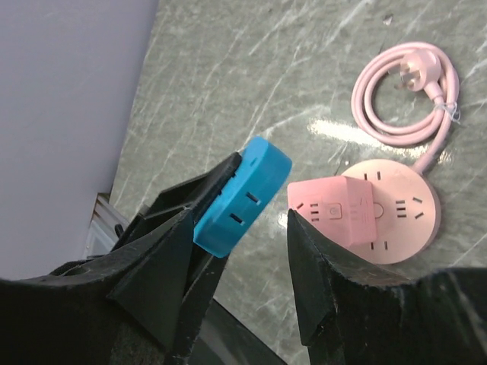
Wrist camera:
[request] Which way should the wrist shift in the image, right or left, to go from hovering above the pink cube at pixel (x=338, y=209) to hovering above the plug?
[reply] Left.
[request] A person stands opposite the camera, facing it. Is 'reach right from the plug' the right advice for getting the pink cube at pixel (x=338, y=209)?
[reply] No.
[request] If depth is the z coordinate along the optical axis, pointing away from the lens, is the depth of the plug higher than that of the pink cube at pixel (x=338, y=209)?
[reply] No.
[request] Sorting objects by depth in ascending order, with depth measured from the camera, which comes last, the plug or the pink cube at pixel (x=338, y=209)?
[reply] The pink cube.
